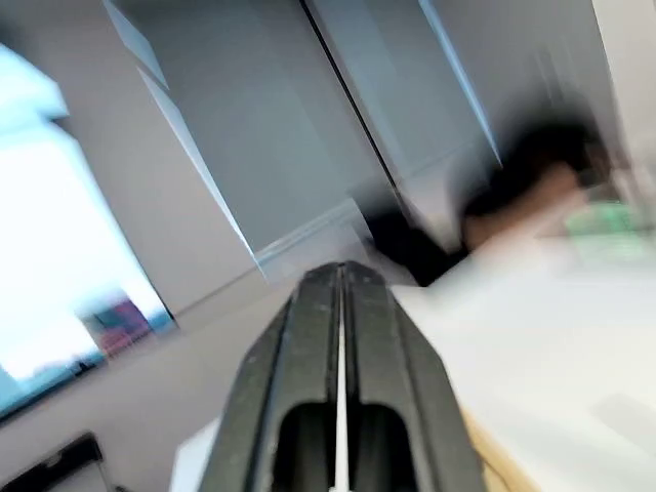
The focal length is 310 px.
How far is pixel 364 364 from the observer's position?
0.059m

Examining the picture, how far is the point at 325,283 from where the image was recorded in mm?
78

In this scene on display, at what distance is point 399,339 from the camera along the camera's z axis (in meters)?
0.063

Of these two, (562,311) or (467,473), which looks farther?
(562,311)

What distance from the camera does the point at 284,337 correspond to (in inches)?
2.54

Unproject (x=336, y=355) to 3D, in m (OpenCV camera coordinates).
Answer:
(0.001, 0.019, 0.062)

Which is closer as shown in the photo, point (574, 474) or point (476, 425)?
point (574, 474)

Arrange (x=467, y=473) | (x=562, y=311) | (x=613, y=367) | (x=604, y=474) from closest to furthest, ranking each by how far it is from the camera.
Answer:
(x=467, y=473), (x=604, y=474), (x=613, y=367), (x=562, y=311)

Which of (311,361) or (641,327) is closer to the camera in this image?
(311,361)

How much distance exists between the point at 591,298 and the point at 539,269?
0.262 meters

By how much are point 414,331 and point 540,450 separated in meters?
0.407

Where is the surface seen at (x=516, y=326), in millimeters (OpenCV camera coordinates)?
(369, 129, 624)

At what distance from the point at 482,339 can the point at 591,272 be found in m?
0.302

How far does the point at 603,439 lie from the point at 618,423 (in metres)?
0.028

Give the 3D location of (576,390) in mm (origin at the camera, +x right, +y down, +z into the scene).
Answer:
(321, 168, 407)

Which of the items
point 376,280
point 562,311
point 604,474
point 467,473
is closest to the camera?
point 467,473

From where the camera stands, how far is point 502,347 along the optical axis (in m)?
0.575

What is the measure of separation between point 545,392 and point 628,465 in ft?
0.476

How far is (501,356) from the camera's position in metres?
0.553

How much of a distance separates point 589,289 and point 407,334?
75.2cm

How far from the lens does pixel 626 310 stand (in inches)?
20.15

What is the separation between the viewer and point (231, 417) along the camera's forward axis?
0.055 metres

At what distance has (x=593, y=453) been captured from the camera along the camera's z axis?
1.034 ft
